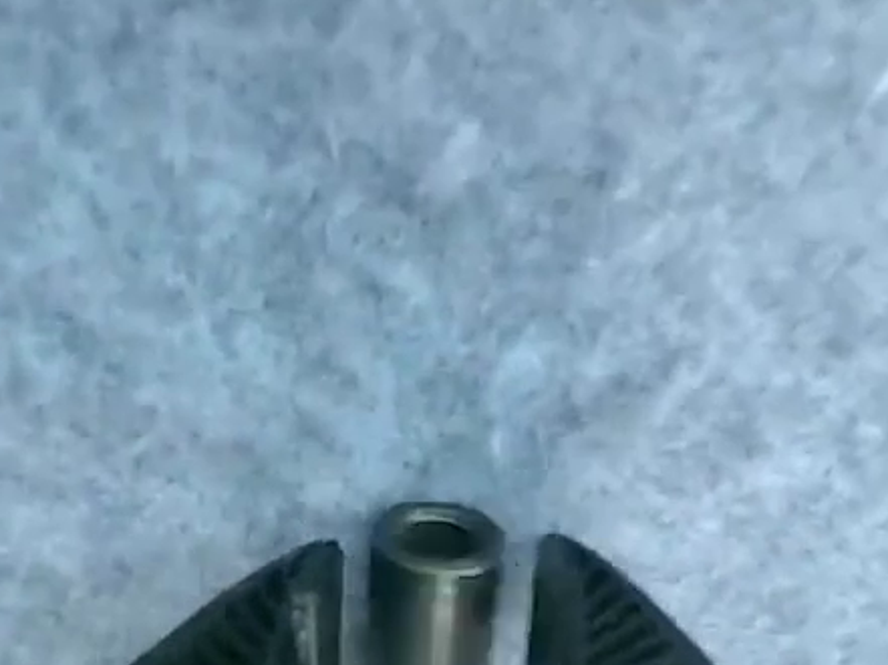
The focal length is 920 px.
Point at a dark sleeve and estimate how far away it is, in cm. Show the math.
Pixel: (431, 659)
Opposite edges: (366, 634), (492, 645)
Apparent size = sqrt((492 - 366)^2 + (645 - 634)^2) = 126 px
Physical size ≈ 1.5 cm
Depth = focal length * physical size / apparent size = 920 * 1.5 / 126 = 11.0 cm
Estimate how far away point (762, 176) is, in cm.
10.8
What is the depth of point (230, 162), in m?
0.104
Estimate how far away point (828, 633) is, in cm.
13.0
